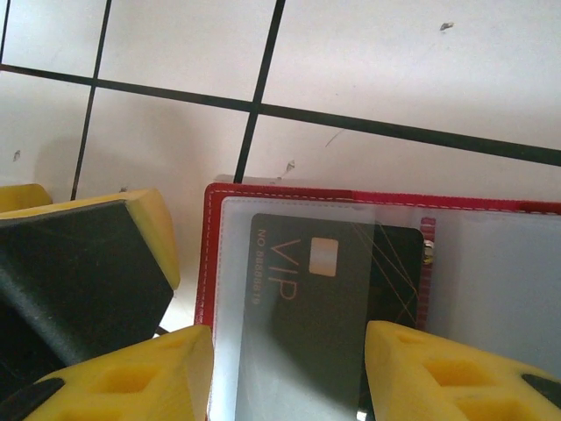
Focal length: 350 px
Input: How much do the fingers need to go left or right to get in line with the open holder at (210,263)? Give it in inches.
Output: left by 1.1 in
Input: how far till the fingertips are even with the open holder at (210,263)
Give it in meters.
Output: 0.037 m
